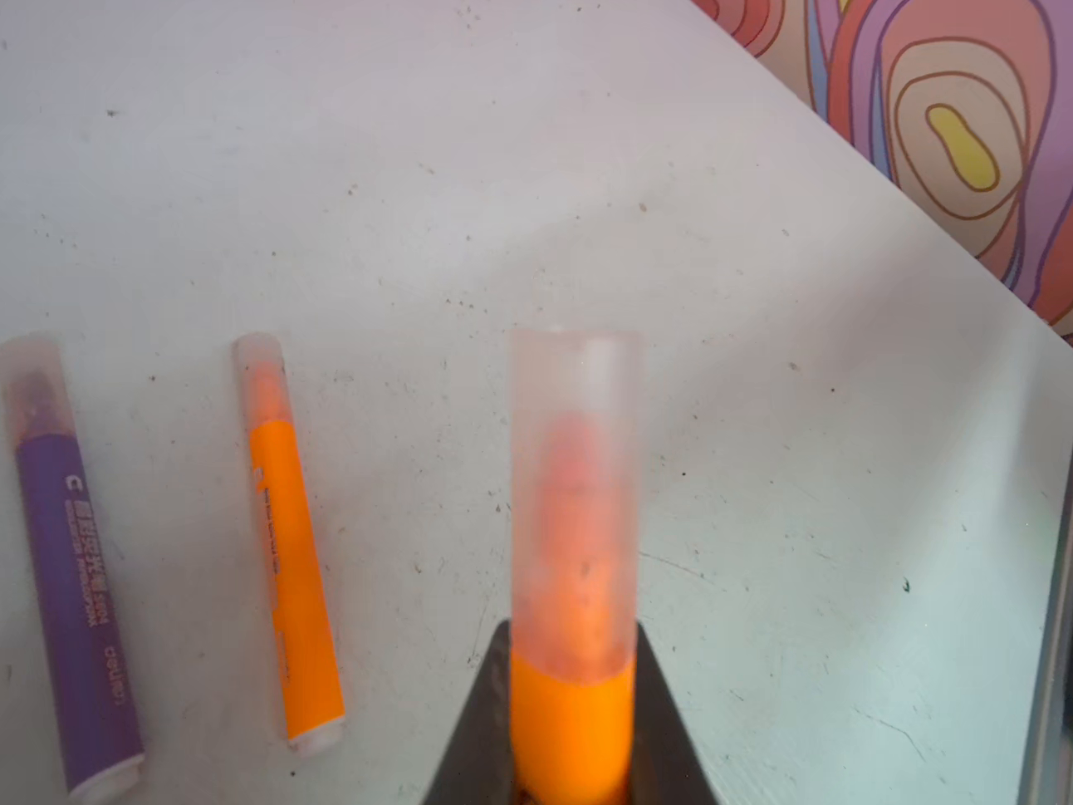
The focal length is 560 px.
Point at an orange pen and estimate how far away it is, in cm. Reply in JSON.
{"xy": [305, 648], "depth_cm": 17.3}
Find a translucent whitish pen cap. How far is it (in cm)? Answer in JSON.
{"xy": [28, 367], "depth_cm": 18.8}
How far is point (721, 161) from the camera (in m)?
0.444
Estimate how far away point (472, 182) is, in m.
0.329
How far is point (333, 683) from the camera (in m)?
0.171
